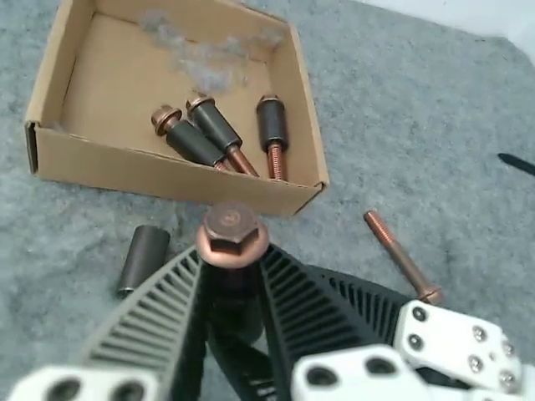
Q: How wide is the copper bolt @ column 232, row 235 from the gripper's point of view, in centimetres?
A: 2.0 centimetres
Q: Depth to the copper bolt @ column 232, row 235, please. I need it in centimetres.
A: 10.8 centimetres
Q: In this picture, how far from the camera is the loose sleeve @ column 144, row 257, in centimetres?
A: 15.5 centimetres
